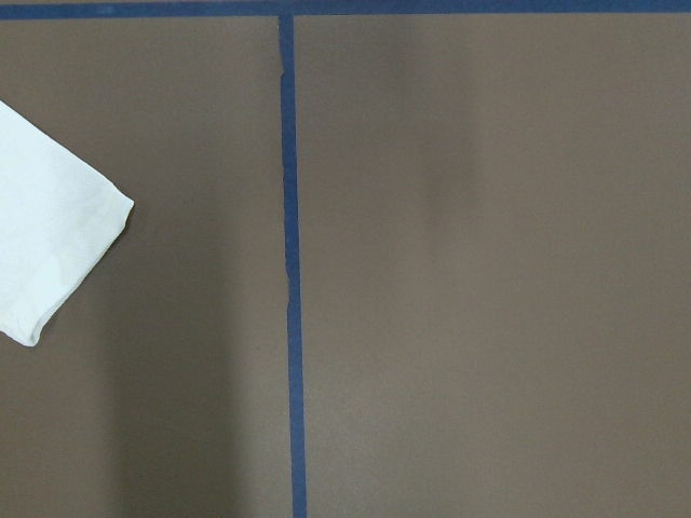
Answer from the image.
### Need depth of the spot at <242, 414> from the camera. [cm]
34.9 centimetres.

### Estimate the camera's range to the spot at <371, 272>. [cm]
34.8 centimetres.

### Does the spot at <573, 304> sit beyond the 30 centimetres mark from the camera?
Yes.

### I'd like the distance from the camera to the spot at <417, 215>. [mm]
348 millimetres.

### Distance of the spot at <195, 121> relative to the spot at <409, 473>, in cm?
28.7 centimetres.

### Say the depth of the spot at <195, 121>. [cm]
33.9 centimetres.

